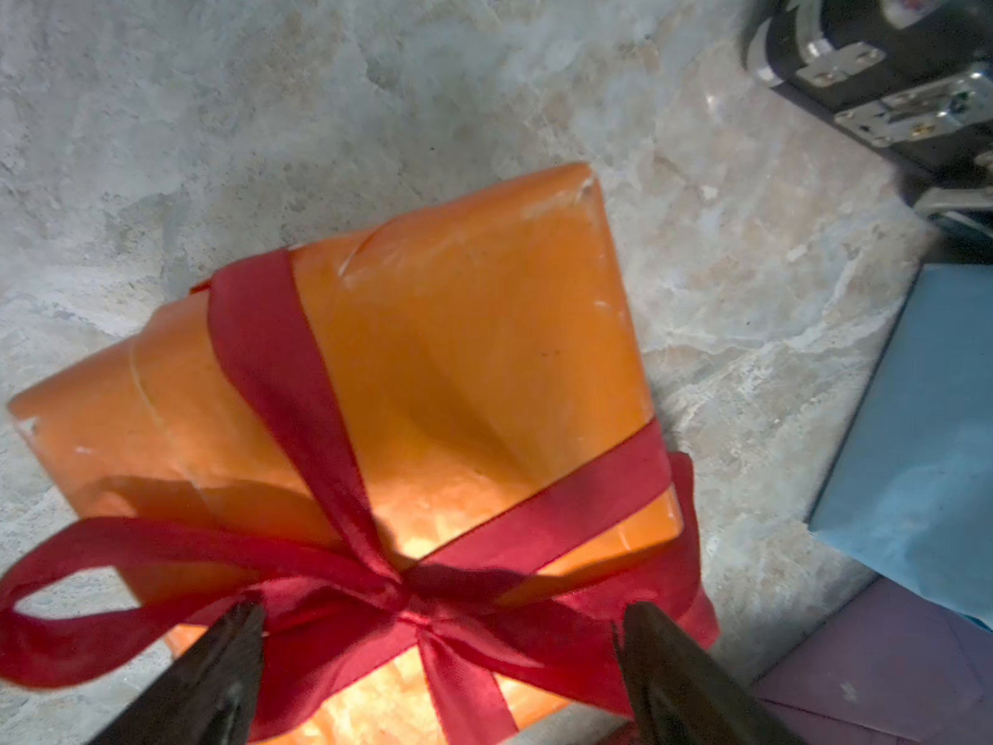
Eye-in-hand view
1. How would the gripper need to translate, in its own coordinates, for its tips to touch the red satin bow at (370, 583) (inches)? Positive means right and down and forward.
(-0.6, -0.2, 0.2)
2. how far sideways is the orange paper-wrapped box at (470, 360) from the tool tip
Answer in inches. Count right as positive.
0.3
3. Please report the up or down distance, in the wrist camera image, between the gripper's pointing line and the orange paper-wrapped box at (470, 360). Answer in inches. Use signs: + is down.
-1.9
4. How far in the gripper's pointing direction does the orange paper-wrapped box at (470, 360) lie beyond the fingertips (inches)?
1.0
